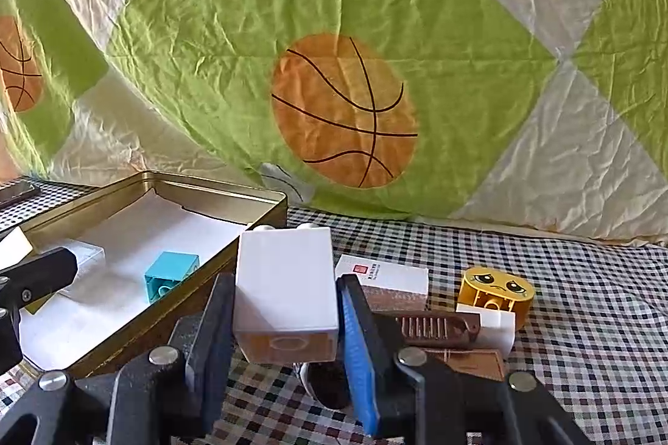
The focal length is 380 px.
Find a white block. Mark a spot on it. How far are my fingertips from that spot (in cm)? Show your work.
Where the fingertips would meet: pixel (287, 290), depth ≈ 12.9 cm
White block: pixel (285, 311), depth ≈ 10.7 cm
Ahead = object depth - fingertip depth = 10.7 - 12.9 = -2.2 cm
Right of the fingertips ≈ -0.1 cm
Down from the fingertips ≈ 0.0 cm
Straight-line distance = sqrt(ahead^2 + right^2 + down^2) = sqrt((-2.2)^2 + (-0.1)^2 + 0.0^2) = 2.2 cm
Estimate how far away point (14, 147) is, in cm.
52.4
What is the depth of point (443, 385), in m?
0.065
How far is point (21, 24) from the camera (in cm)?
44.3
